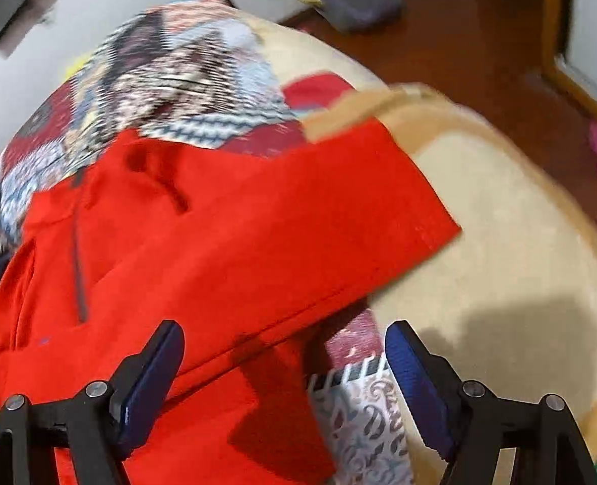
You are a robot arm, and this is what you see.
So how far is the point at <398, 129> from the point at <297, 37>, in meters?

About 0.315 meters apart.

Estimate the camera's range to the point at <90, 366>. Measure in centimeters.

Close to 19.4 centimeters.

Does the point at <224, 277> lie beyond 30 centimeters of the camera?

No

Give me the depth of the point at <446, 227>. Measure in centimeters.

Somewhere near 16.0 centimeters.

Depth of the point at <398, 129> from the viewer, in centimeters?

I'd say 21.1 centimeters.

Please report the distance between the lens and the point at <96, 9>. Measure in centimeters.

It's about 82.0 centimeters away.

